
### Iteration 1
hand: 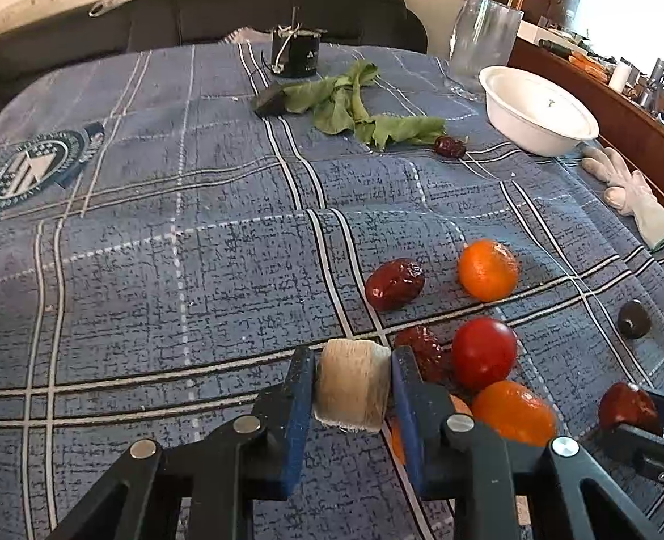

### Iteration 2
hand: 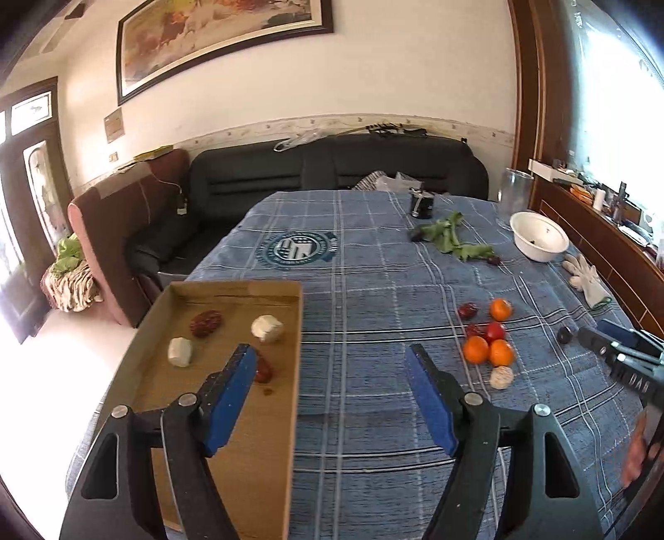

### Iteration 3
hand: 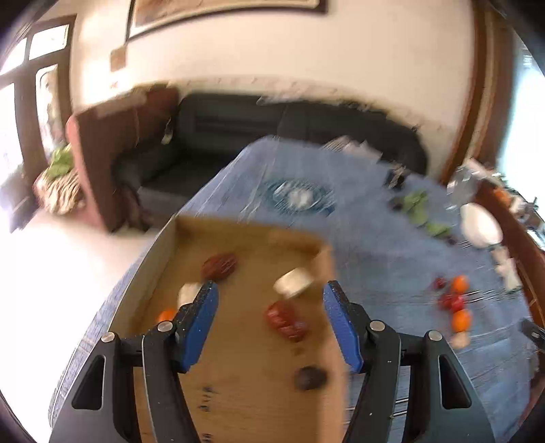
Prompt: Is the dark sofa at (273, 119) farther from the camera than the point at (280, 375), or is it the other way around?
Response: The dark sofa at (273, 119)

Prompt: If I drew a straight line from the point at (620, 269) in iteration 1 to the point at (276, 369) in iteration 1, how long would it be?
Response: 25.1 cm

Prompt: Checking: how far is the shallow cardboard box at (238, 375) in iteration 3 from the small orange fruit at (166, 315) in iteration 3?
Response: 8.8 cm

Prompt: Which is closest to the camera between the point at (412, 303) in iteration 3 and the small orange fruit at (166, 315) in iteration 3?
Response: The small orange fruit at (166, 315) in iteration 3

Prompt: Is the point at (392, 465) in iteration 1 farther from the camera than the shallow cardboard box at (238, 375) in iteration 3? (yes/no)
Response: No

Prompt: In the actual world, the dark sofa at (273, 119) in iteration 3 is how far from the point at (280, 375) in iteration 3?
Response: 135.7 cm

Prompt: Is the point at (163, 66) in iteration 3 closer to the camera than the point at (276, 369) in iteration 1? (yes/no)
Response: No

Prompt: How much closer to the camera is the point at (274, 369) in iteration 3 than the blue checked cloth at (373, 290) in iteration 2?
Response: 20.3 cm

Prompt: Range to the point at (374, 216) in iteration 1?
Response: 19.2 cm

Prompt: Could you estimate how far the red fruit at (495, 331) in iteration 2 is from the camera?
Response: 26.4 cm

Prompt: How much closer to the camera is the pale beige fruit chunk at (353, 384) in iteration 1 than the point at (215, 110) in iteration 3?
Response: 115.7 cm

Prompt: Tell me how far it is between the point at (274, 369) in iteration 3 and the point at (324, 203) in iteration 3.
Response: 31.7 cm

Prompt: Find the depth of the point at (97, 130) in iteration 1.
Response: 25.5 cm

